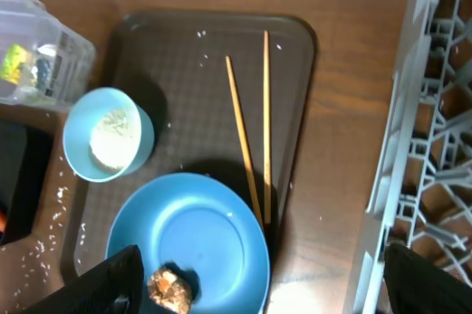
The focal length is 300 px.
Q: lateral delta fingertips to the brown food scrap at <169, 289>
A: left by 117 mm
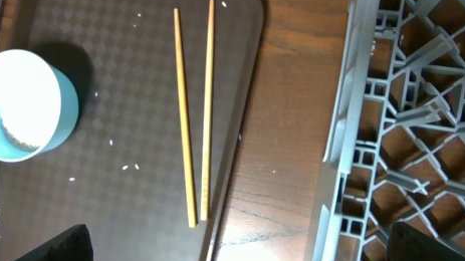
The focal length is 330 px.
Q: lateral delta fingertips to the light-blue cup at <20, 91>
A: left by 262 mm
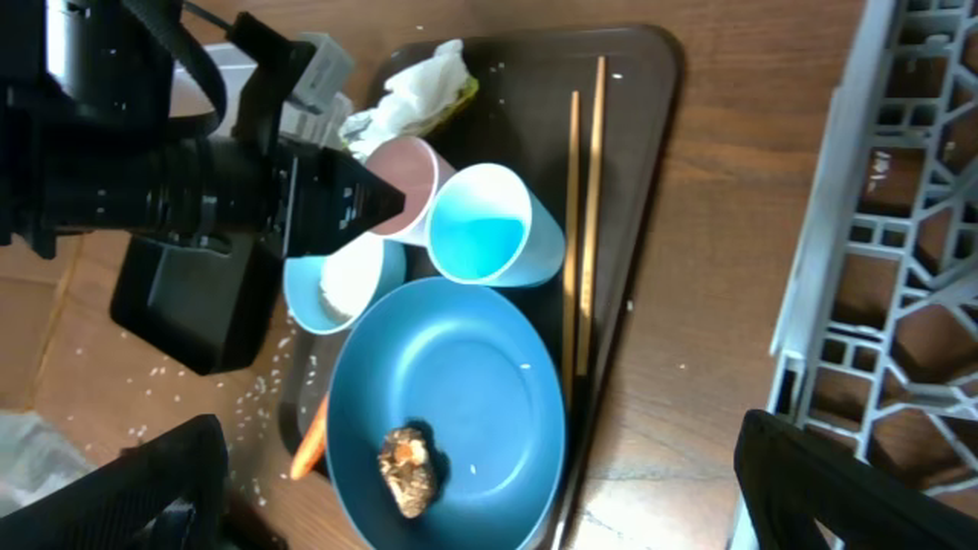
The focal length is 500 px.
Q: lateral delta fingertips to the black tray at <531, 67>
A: right by 36 mm
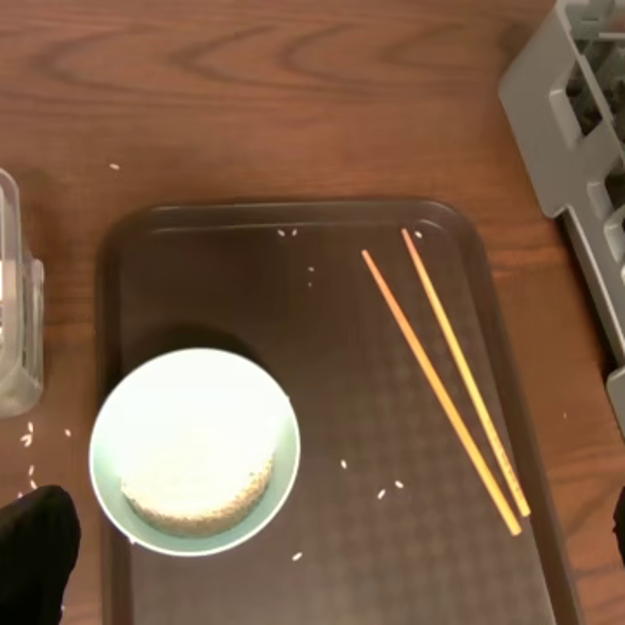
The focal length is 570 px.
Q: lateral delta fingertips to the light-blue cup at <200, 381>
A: left by 95 mm
